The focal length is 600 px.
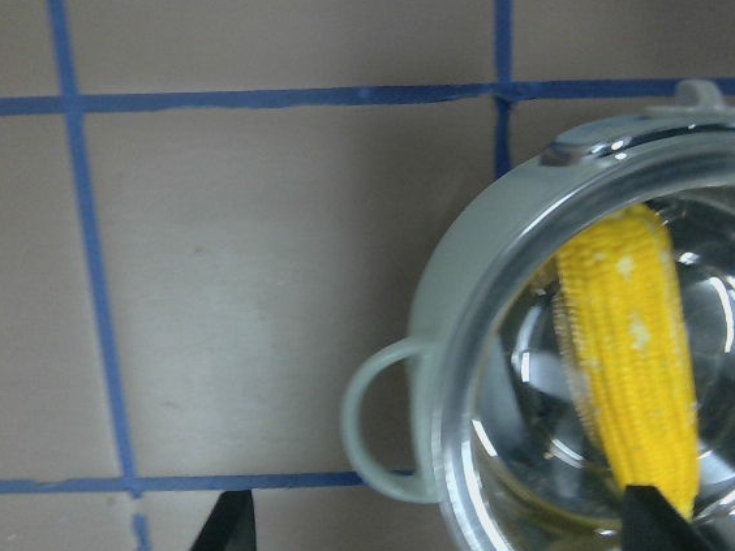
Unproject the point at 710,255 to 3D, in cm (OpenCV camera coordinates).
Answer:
(19.1, -1.1, 32.8)

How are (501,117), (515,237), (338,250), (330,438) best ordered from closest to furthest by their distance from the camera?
(515,237)
(501,117)
(338,250)
(330,438)

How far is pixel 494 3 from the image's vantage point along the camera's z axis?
13.05 inches

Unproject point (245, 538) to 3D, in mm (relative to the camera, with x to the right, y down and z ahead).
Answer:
(-28, 60, 137)

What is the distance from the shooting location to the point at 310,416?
1.289ft

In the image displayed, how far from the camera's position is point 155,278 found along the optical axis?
37.8cm

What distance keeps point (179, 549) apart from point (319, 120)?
305mm

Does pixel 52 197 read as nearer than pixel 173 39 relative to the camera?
No

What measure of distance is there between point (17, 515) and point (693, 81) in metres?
0.513

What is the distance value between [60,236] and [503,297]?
0.278m

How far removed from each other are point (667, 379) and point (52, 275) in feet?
1.182

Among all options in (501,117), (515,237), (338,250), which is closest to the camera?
(515,237)

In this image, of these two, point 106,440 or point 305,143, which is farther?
point 106,440

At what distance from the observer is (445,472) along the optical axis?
25.9 centimetres

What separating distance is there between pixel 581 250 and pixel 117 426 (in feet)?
1.022

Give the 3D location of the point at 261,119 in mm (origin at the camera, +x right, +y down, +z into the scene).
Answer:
(-61, -91, 353)

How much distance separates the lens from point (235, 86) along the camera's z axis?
350 mm

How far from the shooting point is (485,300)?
9.52 inches

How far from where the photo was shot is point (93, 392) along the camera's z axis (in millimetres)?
397

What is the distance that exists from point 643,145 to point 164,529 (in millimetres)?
381

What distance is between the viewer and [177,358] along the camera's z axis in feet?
1.277

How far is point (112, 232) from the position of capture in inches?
14.67
